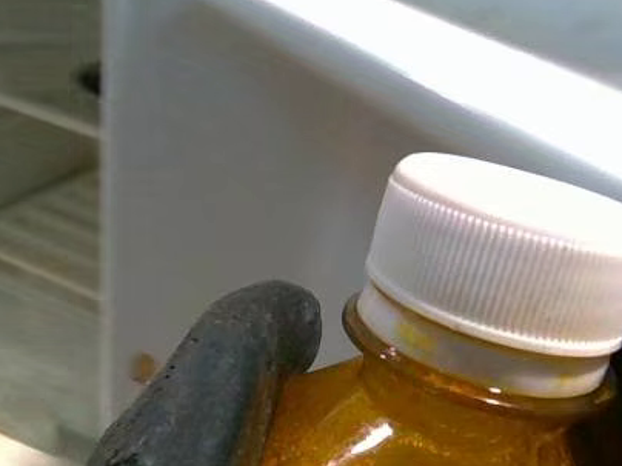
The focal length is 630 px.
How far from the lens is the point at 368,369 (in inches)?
2.73

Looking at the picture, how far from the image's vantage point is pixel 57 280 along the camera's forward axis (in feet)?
1.94

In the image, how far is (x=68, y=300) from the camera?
594 mm

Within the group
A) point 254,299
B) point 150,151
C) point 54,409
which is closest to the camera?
point 254,299

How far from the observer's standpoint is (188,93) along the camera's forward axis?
190 millimetres

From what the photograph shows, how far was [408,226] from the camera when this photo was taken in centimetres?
6.3

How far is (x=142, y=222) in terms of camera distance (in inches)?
8.52

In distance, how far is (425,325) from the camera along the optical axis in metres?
0.06

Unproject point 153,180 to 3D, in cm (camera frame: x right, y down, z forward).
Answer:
(-5.2, -1.7, 20.8)

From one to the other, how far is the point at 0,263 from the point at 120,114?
482mm

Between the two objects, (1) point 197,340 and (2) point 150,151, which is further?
(2) point 150,151

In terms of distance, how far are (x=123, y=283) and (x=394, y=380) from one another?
181mm

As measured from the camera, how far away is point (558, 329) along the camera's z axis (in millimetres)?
58

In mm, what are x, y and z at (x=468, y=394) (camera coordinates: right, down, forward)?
(16, 17, 62)

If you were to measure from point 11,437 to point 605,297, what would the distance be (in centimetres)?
79.9

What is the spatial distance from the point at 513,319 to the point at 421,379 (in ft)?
0.04

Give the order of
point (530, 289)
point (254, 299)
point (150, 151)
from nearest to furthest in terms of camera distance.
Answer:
point (530, 289), point (254, 299), point (150, 151)

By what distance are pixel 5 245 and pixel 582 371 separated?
25.41 inches

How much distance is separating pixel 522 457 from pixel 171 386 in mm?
38

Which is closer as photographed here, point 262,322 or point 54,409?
point 262,322

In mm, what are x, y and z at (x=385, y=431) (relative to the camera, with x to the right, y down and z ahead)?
(8, 22, 67)

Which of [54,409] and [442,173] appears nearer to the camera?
[442,173]

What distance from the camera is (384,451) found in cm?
6.6
